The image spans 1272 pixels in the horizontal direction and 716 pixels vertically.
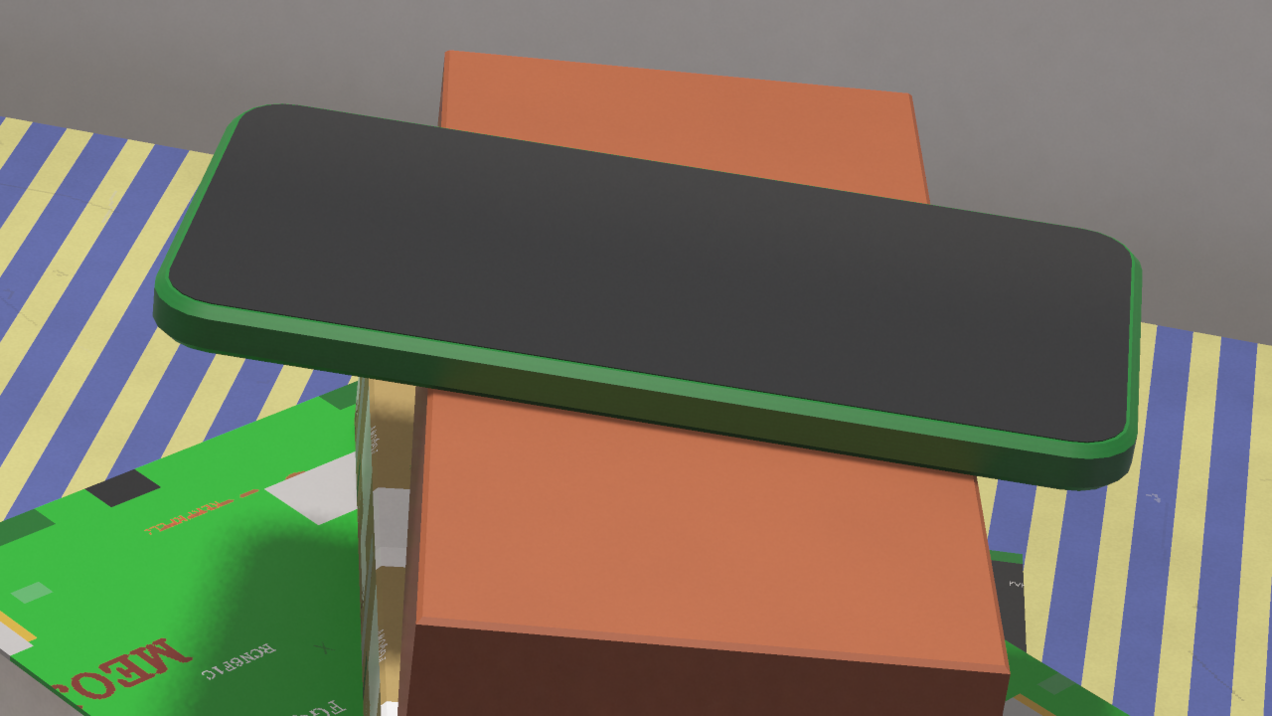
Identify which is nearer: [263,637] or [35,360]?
[263,637]

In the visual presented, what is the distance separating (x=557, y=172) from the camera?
65.4 cm

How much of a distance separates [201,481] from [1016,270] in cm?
16.1

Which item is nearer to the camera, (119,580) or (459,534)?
(459,534)

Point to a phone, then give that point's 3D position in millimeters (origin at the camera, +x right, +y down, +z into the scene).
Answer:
(662, 295), at (4, -9, 623)

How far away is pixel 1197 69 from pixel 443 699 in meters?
0.457

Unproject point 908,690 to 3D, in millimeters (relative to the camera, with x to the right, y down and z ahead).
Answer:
(37, 45, 562)

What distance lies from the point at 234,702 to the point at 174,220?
31.1 centimetres

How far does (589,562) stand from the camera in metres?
0.571

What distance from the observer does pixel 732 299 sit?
0.624 metres

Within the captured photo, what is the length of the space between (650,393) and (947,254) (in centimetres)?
6.7

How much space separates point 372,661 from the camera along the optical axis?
65.1cm

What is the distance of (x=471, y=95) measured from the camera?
0.692 m

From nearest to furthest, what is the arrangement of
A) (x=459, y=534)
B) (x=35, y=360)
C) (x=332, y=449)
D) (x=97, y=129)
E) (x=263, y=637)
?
1. (x=459, y=534)
2. (x=263, y=637)
3. (x=332, y=449)
4. (x=35, y=360)
5. (x=97, y=129)

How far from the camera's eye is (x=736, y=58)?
0.992 metres

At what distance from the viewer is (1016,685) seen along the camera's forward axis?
696mm

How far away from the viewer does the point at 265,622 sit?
27.03 inches

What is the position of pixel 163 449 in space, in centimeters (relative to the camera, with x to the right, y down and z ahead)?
(-10.1, 2.0, 87.3)
